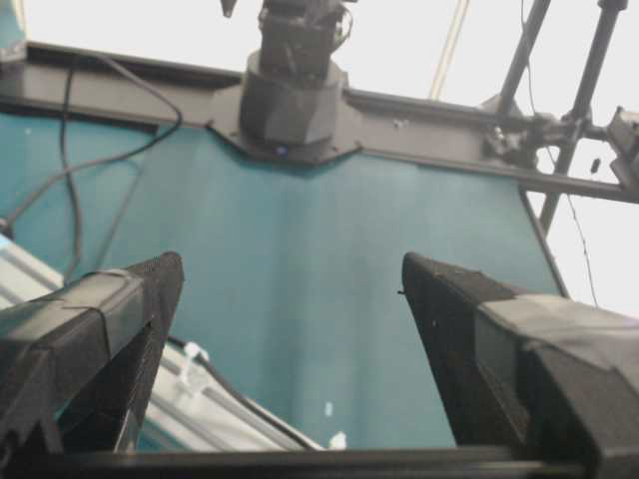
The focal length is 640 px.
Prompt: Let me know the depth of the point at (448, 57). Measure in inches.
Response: 54.3

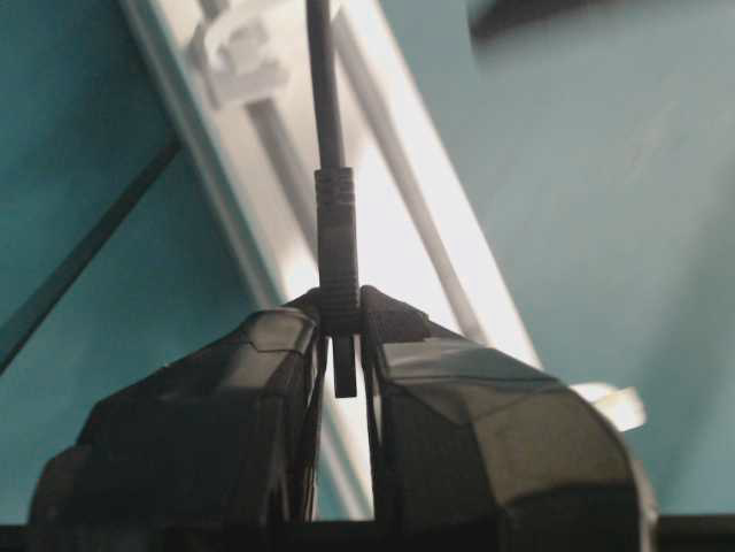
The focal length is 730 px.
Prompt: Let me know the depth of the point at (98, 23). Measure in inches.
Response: 7.8

